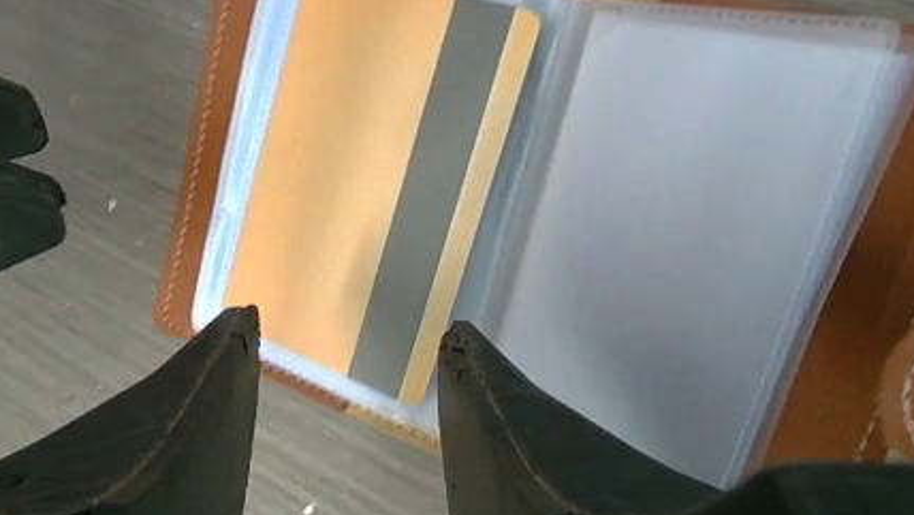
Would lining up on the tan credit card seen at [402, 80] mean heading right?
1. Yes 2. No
1. Yes

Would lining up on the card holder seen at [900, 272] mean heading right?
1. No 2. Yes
2. Yes

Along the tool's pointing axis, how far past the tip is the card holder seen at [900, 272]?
6 mm

